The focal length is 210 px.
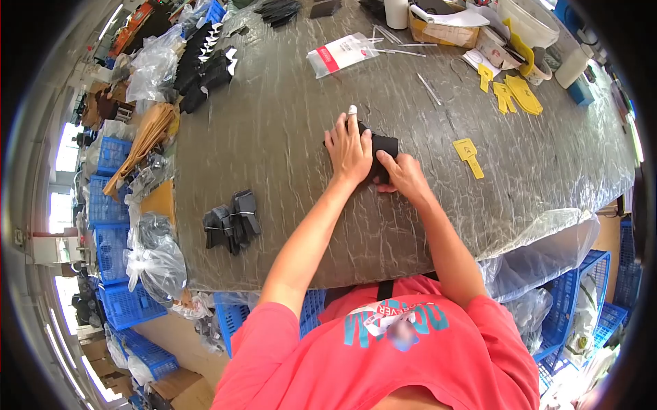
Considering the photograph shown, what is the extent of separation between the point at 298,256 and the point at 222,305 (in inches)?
27.47

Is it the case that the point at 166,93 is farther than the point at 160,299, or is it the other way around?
the point at 166,93

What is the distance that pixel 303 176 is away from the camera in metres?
0.460

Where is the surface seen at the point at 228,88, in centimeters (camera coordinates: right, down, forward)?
(-32.5, -41.3, 54.4)

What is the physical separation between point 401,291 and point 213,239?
0.471m

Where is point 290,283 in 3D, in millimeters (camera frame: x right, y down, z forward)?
(-57, 106, 309)

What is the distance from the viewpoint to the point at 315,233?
0.338 metres

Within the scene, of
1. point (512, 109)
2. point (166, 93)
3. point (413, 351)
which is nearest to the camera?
point (413, 351)

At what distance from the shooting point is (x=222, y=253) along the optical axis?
50.9cm

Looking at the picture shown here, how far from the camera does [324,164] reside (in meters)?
0.446

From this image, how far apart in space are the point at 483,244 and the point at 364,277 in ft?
0.868

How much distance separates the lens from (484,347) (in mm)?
154

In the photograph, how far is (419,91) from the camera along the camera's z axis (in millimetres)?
395

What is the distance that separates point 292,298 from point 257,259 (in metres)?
0.205

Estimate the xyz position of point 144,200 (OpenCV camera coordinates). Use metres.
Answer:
(-0.805, -0.061, 0.666)

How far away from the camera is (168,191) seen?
60.0 cm

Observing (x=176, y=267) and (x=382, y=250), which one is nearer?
(x=382, y=250)

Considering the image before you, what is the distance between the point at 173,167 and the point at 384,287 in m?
0.778

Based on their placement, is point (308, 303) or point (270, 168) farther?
point (308, 303)

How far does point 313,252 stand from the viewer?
340 millimetres

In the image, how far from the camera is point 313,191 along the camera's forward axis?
1.476 feet

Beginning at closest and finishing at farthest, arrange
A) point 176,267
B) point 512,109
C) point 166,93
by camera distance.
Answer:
point 512,109, point 176,267, point 166,93

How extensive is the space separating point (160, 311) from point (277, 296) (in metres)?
2.325
